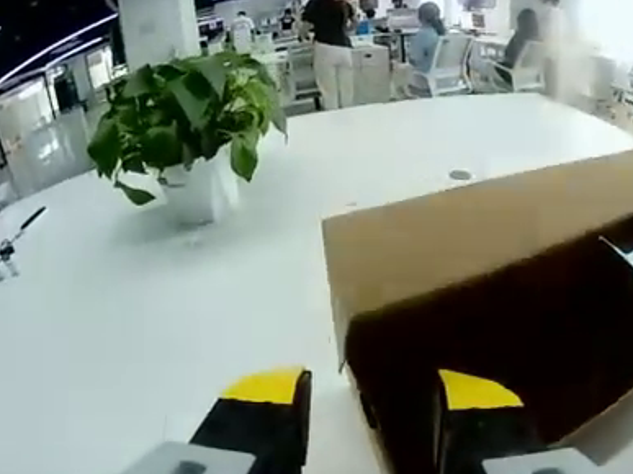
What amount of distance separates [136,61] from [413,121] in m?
5.273

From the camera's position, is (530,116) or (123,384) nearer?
(123,384)

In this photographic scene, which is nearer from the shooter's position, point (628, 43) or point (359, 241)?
point (359, 241)

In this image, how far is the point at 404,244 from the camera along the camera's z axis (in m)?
0.125

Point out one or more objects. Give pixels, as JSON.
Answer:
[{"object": "table", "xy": [79, 327]}, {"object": "shoe box", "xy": [520, 278]}]

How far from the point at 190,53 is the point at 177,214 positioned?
16.873ft

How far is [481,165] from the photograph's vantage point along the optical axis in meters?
0.632

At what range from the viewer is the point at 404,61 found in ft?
8.770

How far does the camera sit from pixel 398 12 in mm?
2737

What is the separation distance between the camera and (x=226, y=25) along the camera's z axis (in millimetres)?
5238

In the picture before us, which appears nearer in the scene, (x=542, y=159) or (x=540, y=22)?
(x=542, y=159)

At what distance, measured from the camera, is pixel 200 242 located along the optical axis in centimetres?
56.5

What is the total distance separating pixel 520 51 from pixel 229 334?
9.955 feet

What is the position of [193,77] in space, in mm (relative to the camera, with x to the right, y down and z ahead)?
(-185, -222, 437)

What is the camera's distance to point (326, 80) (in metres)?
2.649

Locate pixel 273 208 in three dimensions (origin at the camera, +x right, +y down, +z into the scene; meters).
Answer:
(-0.077, -0.050, 0.615)

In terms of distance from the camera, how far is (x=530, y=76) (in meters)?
2.354

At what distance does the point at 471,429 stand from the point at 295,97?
3.194m
